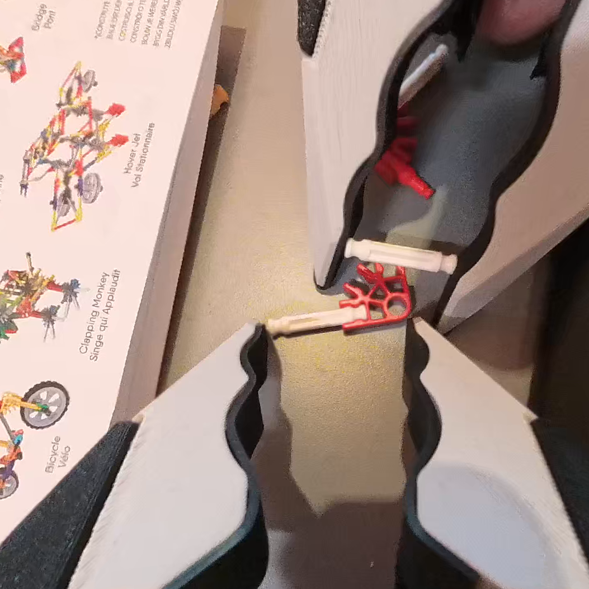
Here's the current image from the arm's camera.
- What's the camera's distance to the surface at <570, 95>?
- Along the camera's viewing axis, the surface at <570, 95> is 10 cm out.
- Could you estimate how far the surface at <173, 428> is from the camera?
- Along the camera's viewing axis, the surface at <173, 428> is 9 cm out.
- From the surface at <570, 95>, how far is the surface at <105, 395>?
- In the real scene, the surface at <570, 95> and the surface at <105, 395> are separated by 14 cm, point to point.
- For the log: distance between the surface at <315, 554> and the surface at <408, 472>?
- From the surface at <315, 554> to the surface at <408, 472> it is 4 cm.
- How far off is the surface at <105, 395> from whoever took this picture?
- The distance between the lens and the surface at <105, 395> is 13 cm.
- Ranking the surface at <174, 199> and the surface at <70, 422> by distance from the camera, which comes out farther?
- In this photo, of the surface at <174, 199> and the surface at <70, 422>, the more distant one is the surface at <174, 199>.
